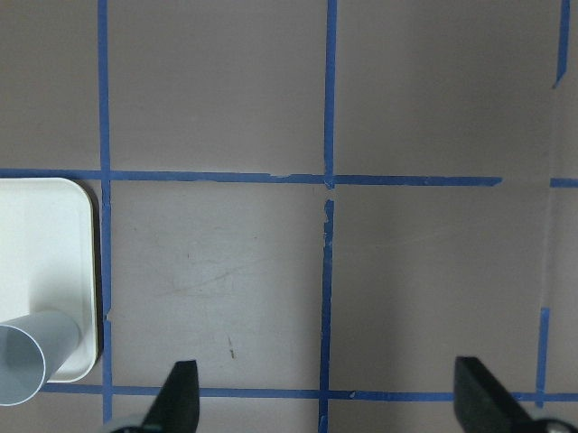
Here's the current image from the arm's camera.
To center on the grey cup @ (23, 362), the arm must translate left.
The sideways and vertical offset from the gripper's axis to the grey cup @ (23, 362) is 292 mm to the left and 122 mm down.
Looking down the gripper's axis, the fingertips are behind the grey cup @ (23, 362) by 257 mm.
